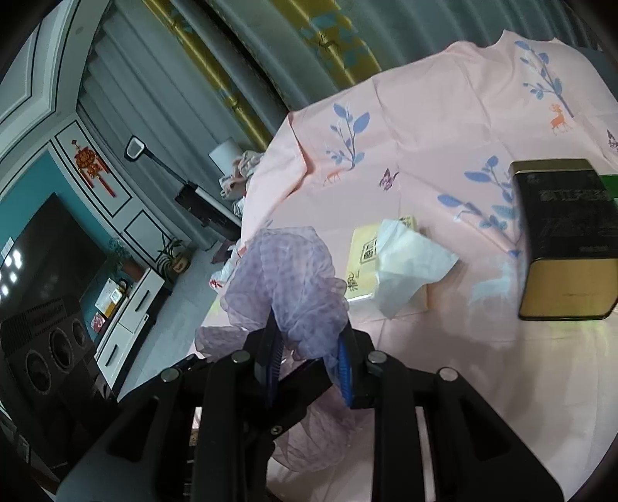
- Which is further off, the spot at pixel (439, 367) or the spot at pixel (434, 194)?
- The spot at pixel (434, 194)
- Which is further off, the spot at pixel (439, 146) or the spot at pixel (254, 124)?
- The spot at pixel (254, 124)
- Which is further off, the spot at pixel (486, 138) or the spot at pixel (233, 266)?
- The spot at pixel (233, 266)
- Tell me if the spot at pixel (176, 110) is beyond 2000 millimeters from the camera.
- Nope
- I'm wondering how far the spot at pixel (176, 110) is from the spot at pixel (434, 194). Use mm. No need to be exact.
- About 1575 millimeters
